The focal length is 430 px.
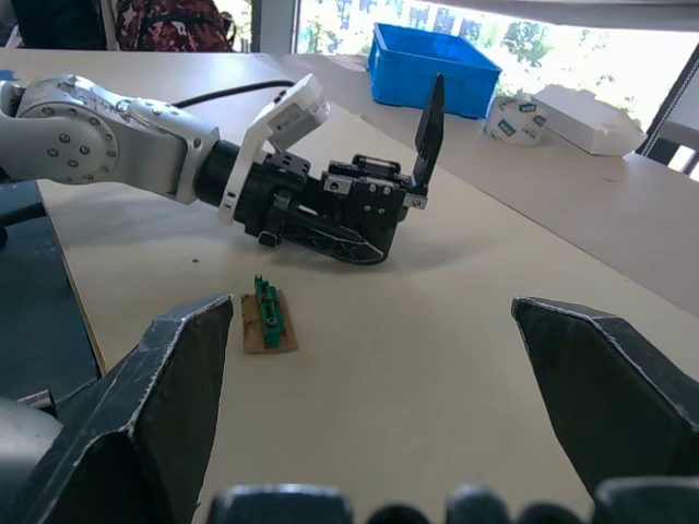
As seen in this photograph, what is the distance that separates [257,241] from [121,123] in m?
0.12

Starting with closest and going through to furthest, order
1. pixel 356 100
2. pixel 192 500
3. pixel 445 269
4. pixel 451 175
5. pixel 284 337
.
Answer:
pixel 192 500, pixel 284 337, pixel 445 269, pixel 451 175, pixel 356 100

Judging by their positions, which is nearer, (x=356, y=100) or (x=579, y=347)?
(x=579, y=347)

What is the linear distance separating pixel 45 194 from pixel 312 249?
21.1 centimetres

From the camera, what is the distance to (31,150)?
0.831 feet

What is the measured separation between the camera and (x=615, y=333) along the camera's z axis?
0.07 m

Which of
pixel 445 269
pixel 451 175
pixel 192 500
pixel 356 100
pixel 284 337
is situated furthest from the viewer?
pixel 356 100

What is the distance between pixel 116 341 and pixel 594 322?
0.770 ft

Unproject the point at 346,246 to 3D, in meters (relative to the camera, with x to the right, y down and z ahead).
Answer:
(-0.003, -0.011, 0.307)

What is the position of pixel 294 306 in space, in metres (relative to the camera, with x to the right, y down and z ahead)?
(-0.036, 0.028, 0.270)

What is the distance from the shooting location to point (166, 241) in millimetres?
300

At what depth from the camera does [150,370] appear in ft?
0.21

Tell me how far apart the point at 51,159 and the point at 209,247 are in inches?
4.24

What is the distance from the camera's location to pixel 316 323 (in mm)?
261

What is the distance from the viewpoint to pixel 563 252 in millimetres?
381

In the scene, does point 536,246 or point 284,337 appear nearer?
point 284,337

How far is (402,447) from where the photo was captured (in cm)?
20.3

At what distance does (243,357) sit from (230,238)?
0.11 m

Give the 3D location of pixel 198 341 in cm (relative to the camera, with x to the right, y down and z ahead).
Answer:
(-2.8, 1.5, 7.8)

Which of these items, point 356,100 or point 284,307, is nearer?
point 284,307

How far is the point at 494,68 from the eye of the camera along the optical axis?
66.8cm

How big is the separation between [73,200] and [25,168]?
2.56 inches

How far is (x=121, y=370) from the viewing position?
6.5 centimetres
